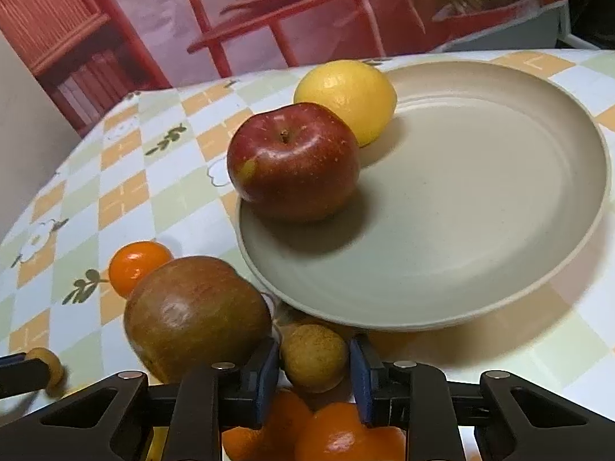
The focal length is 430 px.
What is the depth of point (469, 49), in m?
0.915
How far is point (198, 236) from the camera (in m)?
0.278
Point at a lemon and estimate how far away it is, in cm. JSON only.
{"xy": [354, 91], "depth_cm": 22.7}
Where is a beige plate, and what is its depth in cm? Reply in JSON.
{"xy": [484, 184], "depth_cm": 21.1}
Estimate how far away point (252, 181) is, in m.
0.202
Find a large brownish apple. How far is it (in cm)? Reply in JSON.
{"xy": [294, 157], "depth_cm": 19.5}
